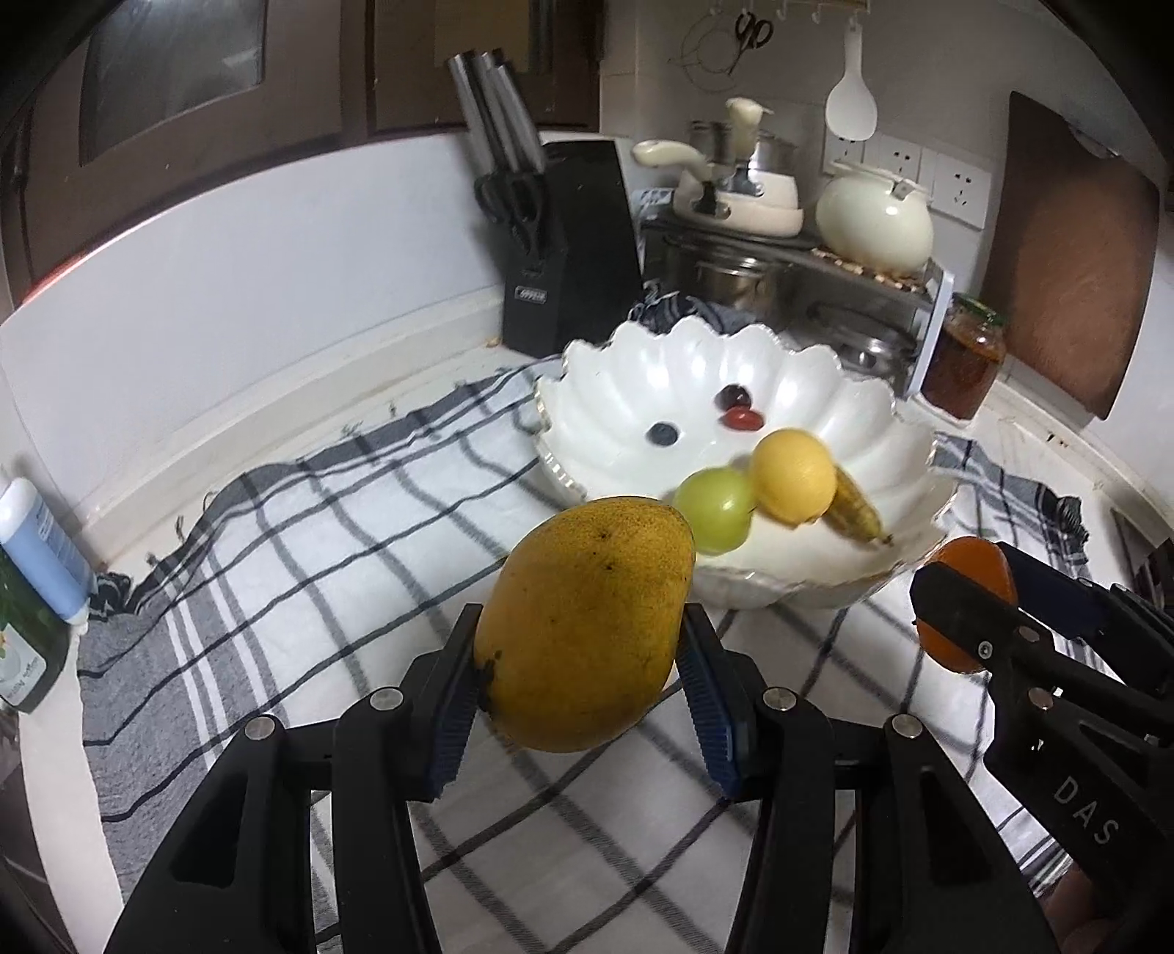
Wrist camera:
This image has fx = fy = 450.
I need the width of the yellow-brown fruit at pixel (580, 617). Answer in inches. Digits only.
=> 1.7
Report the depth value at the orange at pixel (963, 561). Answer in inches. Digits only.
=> 4.0
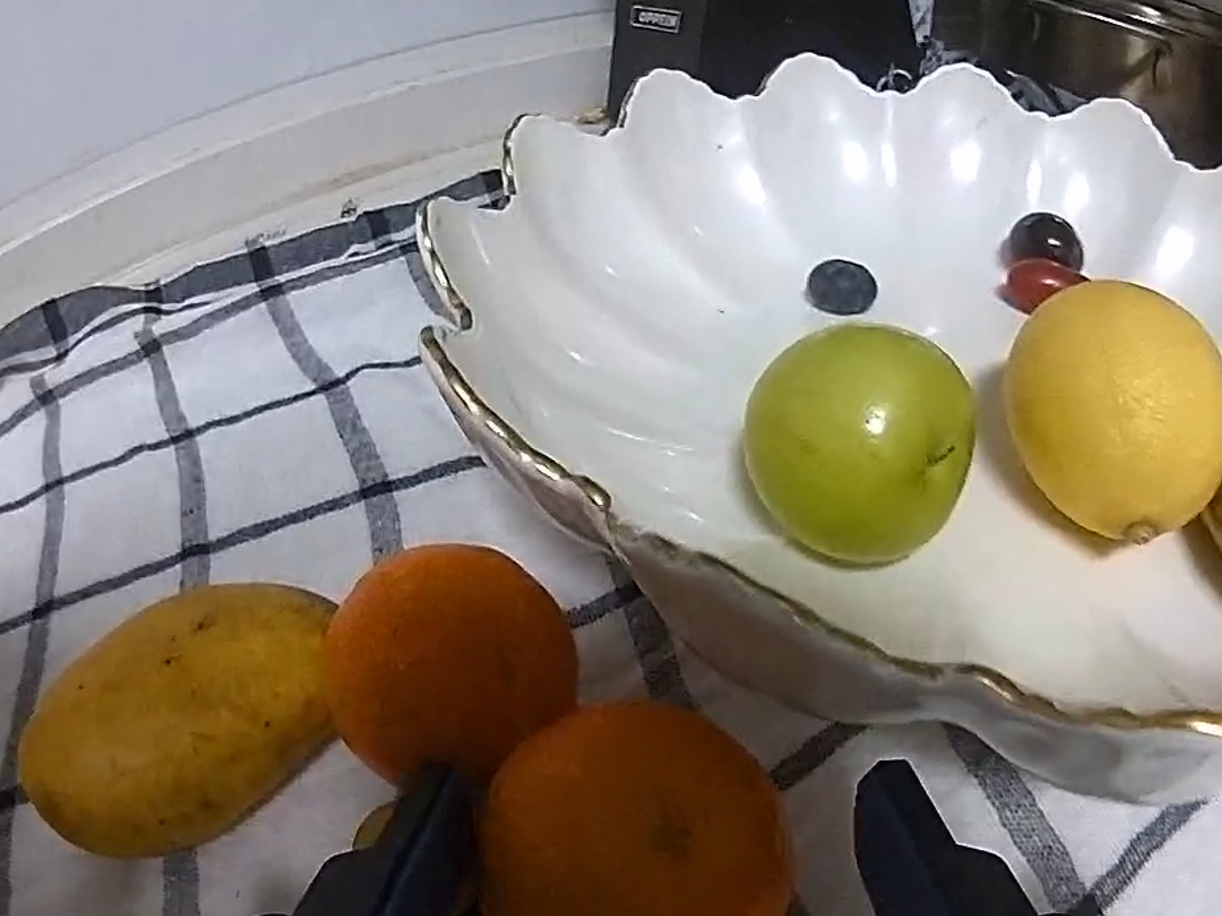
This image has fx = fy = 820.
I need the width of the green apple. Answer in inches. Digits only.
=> 1.8
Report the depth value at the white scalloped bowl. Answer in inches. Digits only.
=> 8.6
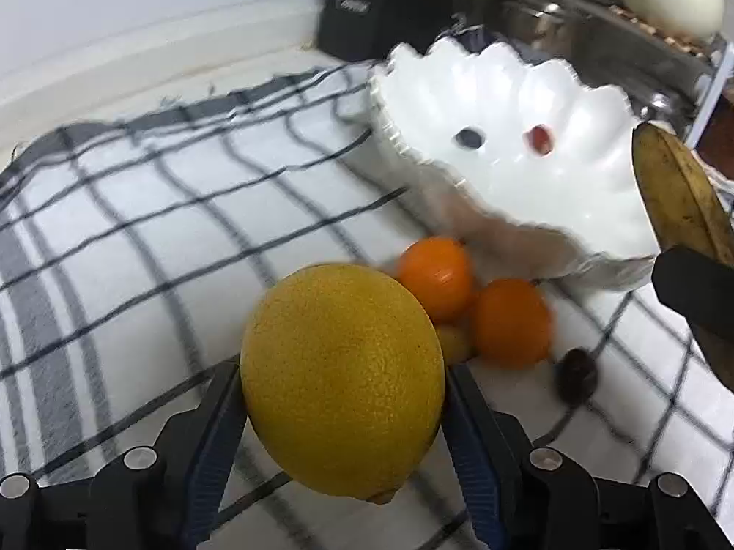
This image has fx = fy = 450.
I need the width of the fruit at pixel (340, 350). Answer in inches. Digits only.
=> 1.9
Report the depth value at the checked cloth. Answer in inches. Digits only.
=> 8.7
